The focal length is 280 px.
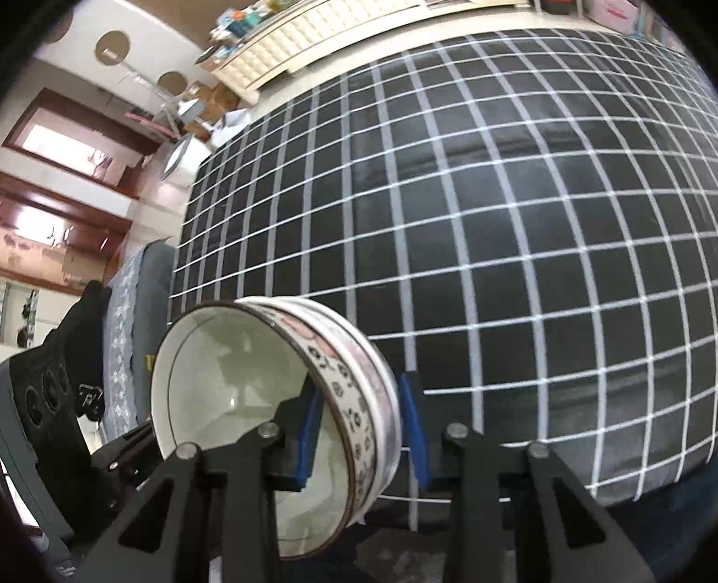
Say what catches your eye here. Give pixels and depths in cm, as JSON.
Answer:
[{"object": "white grid", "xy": [497, 222], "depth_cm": 20.6}]

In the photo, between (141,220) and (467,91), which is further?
(141,220)

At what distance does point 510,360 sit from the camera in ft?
0.593

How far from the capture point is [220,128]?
1.292 meters

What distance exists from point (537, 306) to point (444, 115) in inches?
8.54

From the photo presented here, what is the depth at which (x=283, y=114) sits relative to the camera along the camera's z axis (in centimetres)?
38.6

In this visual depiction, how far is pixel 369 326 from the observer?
23.9 centimetres

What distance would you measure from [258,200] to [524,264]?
32.4 centimetres

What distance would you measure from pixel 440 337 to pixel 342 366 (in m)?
0.133

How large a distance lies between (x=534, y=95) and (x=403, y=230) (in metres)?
0.226

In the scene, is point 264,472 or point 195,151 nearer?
point 264,472

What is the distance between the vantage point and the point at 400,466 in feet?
0.643

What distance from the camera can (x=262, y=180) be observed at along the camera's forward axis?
35.9 cm

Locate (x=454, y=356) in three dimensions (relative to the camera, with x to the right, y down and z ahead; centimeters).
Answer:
(7.3, 4.9, 20.1)

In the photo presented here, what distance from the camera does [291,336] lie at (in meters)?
0.088

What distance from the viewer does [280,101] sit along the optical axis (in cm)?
119.9

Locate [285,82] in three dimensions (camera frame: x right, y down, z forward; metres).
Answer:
(-0.422, -1.216, 1.245)

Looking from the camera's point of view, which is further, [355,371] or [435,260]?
[435,260]
